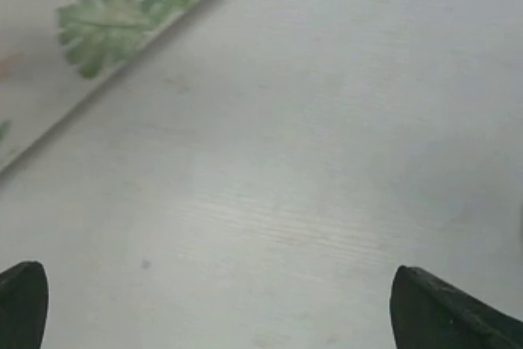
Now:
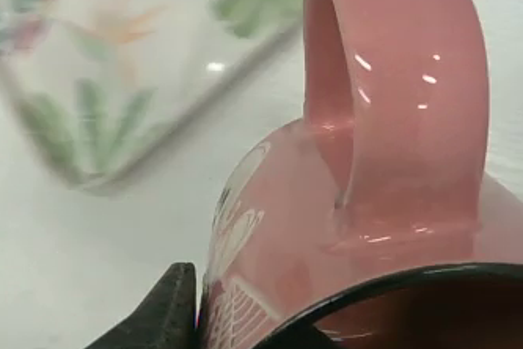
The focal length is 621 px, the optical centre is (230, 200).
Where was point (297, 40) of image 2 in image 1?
[129, 80]
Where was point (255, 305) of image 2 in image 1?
moved
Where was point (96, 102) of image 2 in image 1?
out of view
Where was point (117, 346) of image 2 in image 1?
on the gripper
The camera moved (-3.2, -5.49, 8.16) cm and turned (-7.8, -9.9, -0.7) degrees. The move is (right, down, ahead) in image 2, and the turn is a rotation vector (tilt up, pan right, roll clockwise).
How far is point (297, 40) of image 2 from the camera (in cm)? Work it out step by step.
Match in image 1: (129, 80)
Lens distortion: small
With the camera's turn undone = (129, 80) rotated by (7.8, 9.9, 0.7) degrees = (238, -9)
Shift in x = 238 - 297 = -59 px
Pixels from centre = 238 - 230 = 8 px
Depth = (focal length × move right - pixels from centre × move ahead) / shift = (621 × (-3.2) - 8 × 8.16) / (-59) = (-1987.2 - 65.28) / (-59) = -2052.48 / (-59) = 34.8 cm
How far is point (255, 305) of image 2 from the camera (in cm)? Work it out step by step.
Match in image 1: it moved, so can't triangulate
Estimated depth ≈ 9.2 cm
